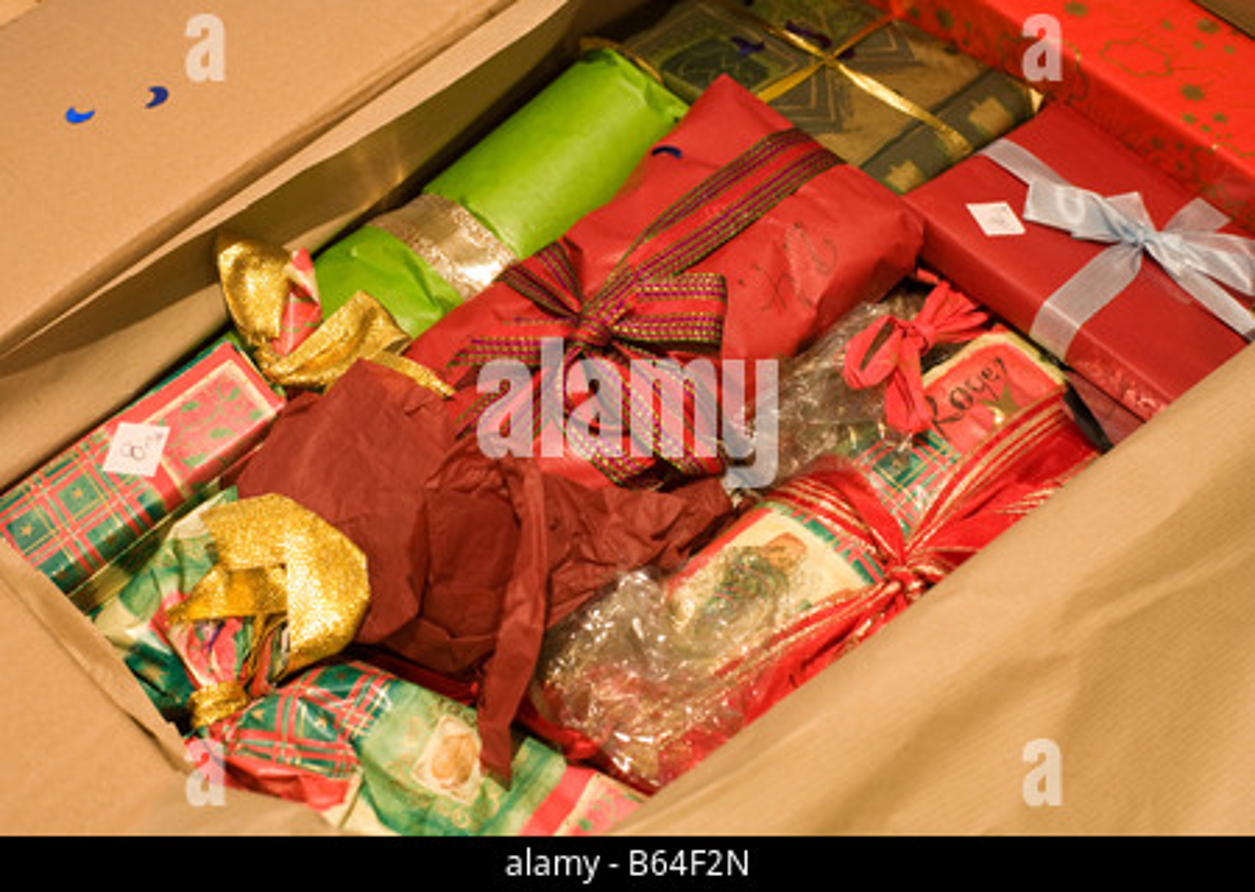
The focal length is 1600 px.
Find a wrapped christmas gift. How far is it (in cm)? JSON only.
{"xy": [810, 561], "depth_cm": 63.8}
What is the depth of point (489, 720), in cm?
58.6
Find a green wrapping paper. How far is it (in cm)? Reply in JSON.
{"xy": [506, 193], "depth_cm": 71.5}
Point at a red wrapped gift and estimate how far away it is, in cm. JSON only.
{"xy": [681, 280], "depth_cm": 65.4}
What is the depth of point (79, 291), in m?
0.628
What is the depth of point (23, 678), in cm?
54.8
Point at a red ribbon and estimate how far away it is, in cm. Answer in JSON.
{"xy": [648, 305], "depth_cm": 65.6}
